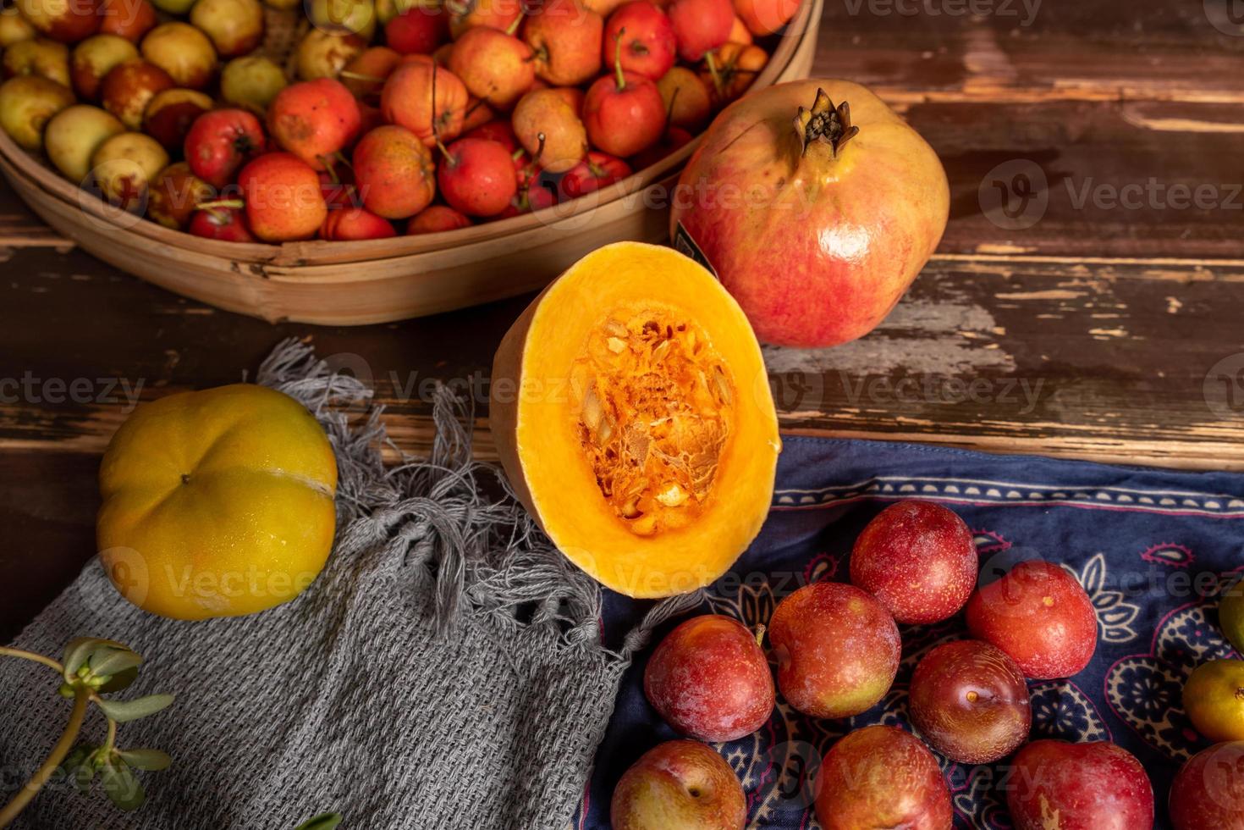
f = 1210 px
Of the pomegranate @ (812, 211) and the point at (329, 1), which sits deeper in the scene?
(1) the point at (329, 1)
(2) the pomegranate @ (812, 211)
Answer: (1) the point at (329, 1)
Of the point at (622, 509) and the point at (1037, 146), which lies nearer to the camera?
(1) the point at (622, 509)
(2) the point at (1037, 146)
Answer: (1) the point at (622, 509)
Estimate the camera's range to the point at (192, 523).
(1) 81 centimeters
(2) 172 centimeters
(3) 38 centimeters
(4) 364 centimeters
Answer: (3) 38 centimeters
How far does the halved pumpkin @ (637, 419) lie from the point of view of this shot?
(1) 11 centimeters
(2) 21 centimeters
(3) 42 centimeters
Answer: (3) 42 centimeters
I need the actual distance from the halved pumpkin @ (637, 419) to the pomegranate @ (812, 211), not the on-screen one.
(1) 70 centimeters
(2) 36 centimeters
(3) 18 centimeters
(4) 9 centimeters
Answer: (4) 9 centimeters
